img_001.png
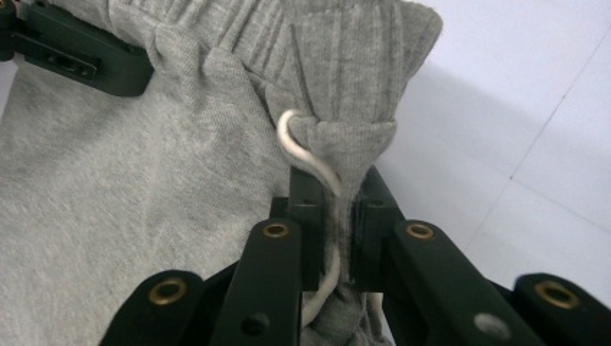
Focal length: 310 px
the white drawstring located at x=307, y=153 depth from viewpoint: 93mm
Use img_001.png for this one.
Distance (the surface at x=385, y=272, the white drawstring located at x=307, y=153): 39mm
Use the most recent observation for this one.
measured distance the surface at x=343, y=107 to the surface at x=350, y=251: 41mm
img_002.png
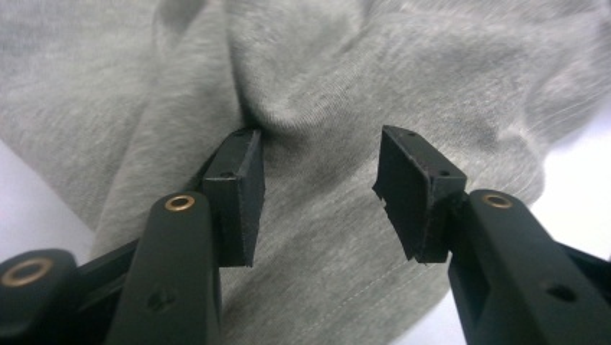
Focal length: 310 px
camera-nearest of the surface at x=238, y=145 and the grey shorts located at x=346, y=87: The surface at x=238, y=145
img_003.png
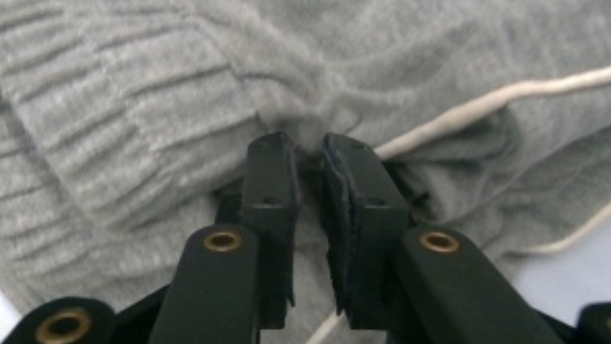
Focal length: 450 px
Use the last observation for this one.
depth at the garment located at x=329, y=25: 127mm
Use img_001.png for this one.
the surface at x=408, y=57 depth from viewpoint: 84mm
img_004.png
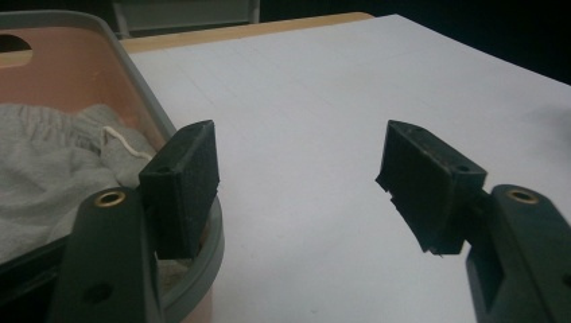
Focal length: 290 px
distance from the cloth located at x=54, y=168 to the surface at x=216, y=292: 119mm
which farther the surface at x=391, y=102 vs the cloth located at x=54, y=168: The surface at x=391, y=102
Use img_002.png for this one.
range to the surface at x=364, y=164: 130mm
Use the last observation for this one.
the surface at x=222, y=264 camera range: 187mm
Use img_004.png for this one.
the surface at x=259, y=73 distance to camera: 385mm
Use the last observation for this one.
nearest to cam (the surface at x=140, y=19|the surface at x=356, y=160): The surface at x=356, y=160
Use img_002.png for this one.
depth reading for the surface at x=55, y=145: 96mm
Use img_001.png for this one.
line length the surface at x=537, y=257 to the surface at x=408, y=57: 113mm
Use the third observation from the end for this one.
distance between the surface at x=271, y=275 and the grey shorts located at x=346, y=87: 78mm
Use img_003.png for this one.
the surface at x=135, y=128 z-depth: 111mm
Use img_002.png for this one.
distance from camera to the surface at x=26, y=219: 97mm
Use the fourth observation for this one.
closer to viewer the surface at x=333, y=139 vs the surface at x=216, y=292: The surface at x=216, y=292
